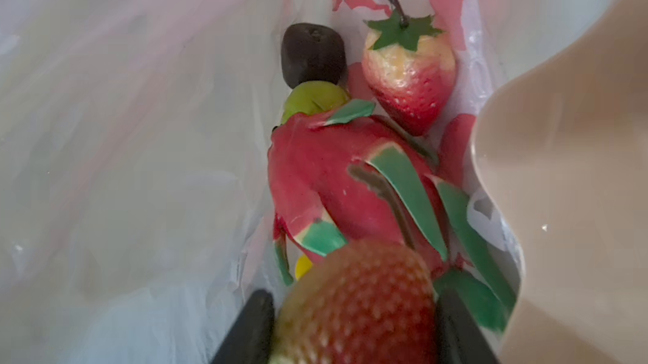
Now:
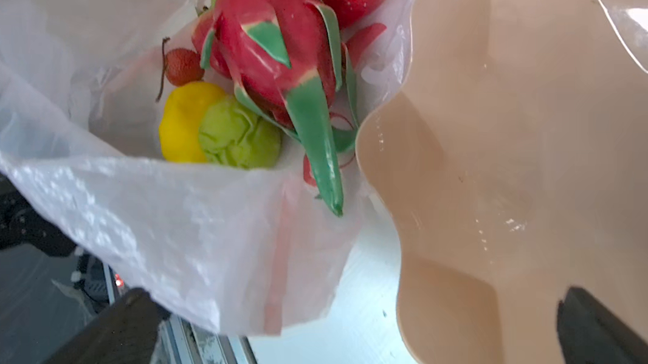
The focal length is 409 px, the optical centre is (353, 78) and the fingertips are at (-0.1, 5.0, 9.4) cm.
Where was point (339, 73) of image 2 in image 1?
[437, 237]
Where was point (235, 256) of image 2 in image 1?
out of view
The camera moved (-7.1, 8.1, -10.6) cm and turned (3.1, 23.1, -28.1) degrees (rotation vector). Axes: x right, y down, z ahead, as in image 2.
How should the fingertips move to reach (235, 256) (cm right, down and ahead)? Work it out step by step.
Same point in image 1: out of view, so can't triangulate
Estimated depth ≈ 14.9 cm
Right of the camera ≈ -4.3 cm
Down from the camera ≈ 6.1 cm
Offset = (right, down, depth) - fingertips = (-4.3, 6.1, 14.9) - (-0.1, 5.0, 9.4) = (-4.2, 1.1, 5.5) cm
Between the fingers? no
